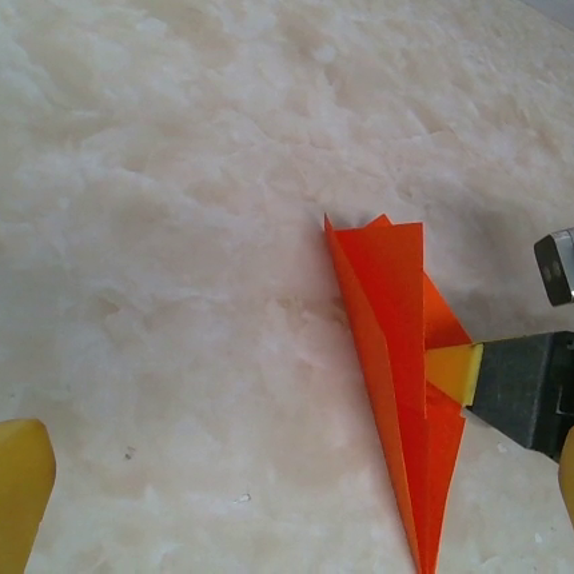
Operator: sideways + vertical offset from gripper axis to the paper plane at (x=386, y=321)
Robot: right: 4.4 cm, down: 8.5 cm
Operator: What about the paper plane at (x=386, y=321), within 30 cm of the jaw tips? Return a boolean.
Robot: true
